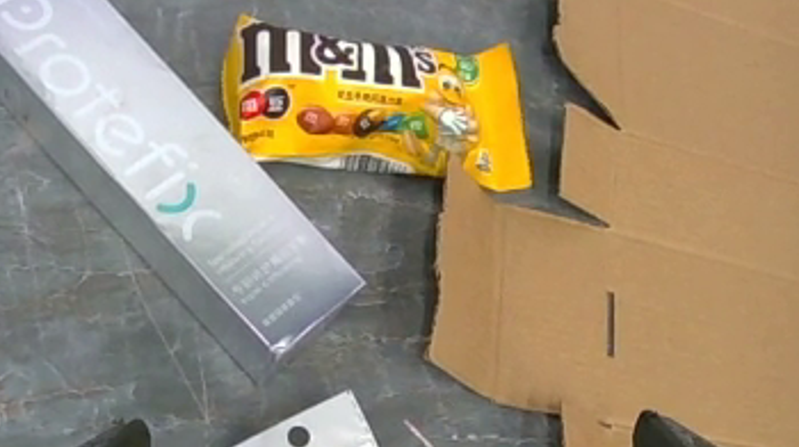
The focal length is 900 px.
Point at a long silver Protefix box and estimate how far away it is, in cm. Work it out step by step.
Pixel: (144, 156)
Endpoints: (87, 196), (195, 97)
Span in pixels = sqrt((195 - 87)**2 + (196 - 97)**2) = 147 px
Real span ~ 5.2 cm
Distance from the camera = focal length * real span / span in pixels = 900 * 5.2 / 147 = 31.8 cm
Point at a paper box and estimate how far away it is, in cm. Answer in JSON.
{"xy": [754, 281], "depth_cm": 42.3}
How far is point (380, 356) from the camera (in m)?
0.348
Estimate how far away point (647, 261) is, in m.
0.405
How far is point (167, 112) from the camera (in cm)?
30.8
